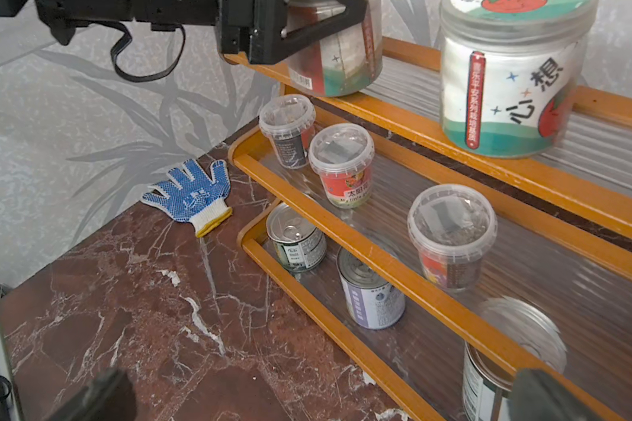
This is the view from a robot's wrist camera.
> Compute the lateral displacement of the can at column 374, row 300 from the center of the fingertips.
right: 6 cm
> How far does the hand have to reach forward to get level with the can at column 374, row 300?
~27 cm
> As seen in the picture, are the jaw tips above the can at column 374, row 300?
no
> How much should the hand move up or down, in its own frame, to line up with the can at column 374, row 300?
down: 25 cm
